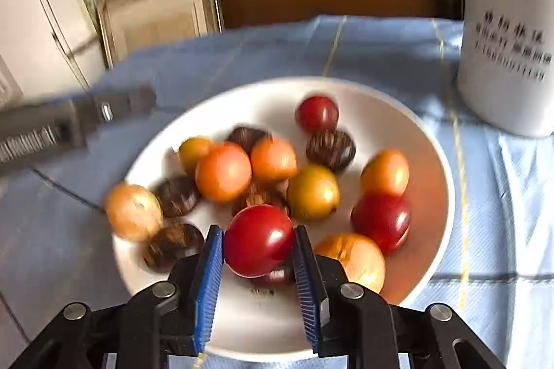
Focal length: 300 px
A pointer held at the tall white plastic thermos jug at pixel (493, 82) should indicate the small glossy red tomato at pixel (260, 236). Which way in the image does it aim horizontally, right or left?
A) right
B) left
B)
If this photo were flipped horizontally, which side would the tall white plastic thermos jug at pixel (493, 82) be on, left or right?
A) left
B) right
A)
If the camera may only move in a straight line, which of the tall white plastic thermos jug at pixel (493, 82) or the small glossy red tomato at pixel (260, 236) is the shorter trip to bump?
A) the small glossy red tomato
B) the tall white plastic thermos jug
A)
